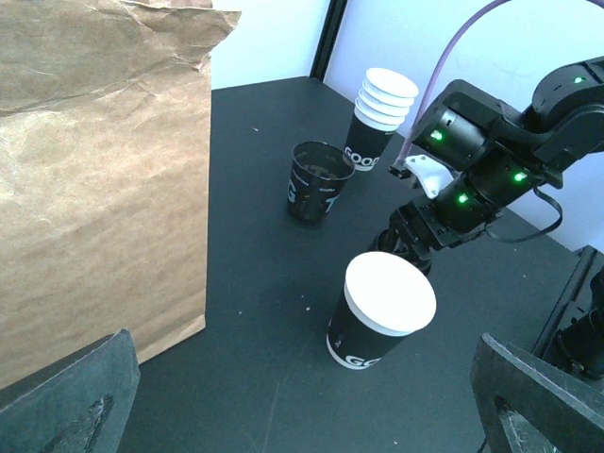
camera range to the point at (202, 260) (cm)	31.5
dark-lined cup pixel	(319, 179)
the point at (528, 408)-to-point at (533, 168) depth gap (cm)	25.8
